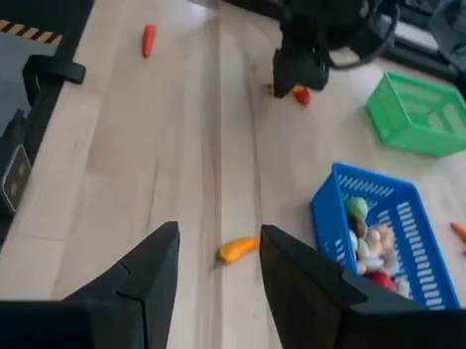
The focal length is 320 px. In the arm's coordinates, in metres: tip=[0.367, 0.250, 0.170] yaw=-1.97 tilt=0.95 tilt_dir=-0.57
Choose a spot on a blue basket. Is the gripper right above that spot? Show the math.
Blue basket: at (390, 193)
Spot straight below the gripper: (152, 322)
Offset right in the image ≈ 0.260 m
Offset up in the image ≈ 0.145 m
Image right, in the arm's axes = (cos(yaw), sin(yaw)) = (cos(-1.97), sin(-1.97)) = (-0.389, -0.921)
Image up, in the arm's axes = (-sin(yaw), cos(yaw)) = (0.921, -0.389)
Move = offset right · image right + offset up · image up = 0.260 · (-0.389, -0.921) + 0.145 · (0.921, -0.389) = (0.032, -0.296) m
New position = tip + move = (0.367, 0.250) + (0.032, -0.296) = (0.399, -0.046) m
Length of the move = √(0.032² + (-0.296)²) = 0.298 m
Lined up (within 0.02 m)? 0.298 ≥ 0.02, so no
